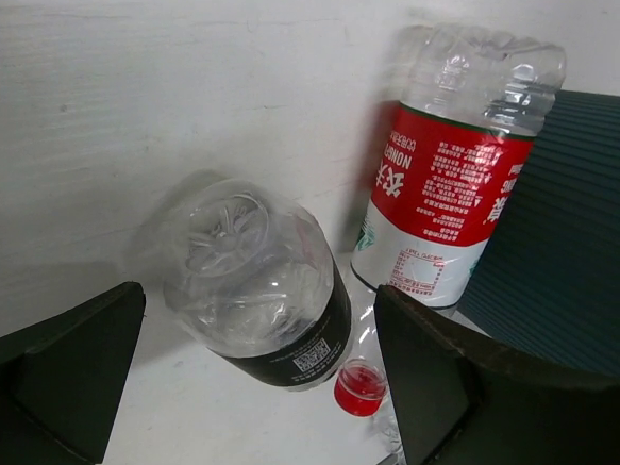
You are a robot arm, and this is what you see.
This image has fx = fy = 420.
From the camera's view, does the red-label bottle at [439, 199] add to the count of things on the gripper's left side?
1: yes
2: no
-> 2
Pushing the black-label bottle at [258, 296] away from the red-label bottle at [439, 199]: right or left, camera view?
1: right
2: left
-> 2
